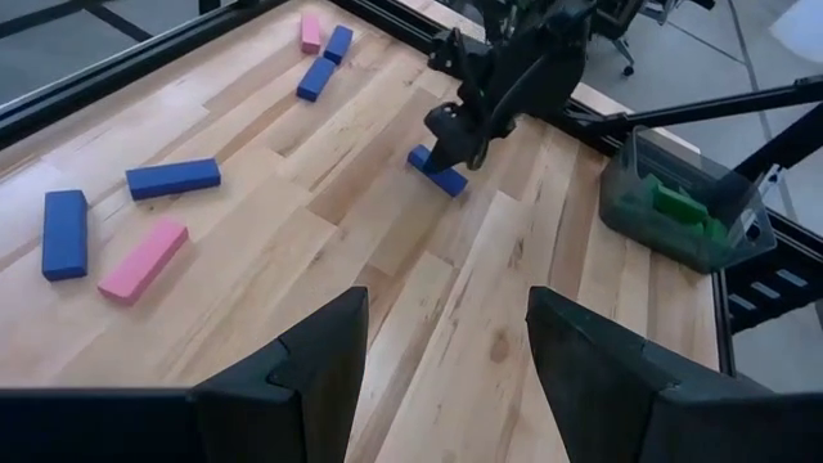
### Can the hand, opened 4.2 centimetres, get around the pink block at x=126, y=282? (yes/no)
Yes

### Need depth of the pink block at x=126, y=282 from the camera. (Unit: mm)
About 315 millimetres.

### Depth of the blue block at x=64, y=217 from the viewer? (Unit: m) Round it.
Approximately 0.33 metres.

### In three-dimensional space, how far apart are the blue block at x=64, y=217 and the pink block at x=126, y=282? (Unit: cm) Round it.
The distance is about 8 centimetres.

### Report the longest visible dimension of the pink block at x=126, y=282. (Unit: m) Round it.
About 0.08 metres, I think.

